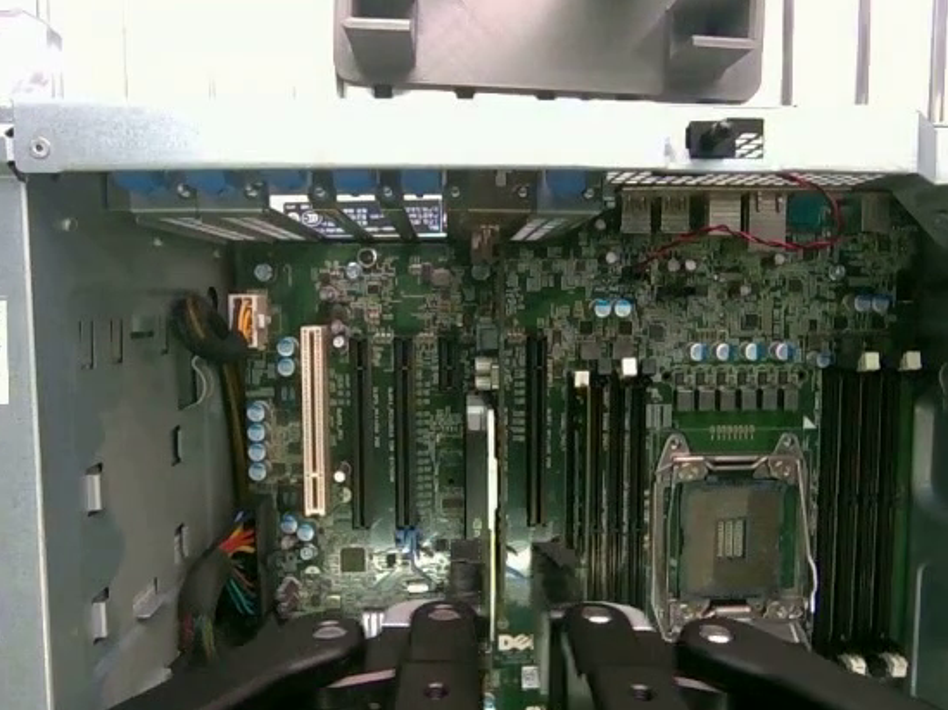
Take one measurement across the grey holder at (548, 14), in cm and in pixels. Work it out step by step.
Real span ≈ 18.4 cm
Opposite edges: (334, 15), (764, 15)
Span in the image = 764 - 334 = 430 px
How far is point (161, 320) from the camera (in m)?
0.246
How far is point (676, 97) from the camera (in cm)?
33.4
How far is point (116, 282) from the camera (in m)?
0.212
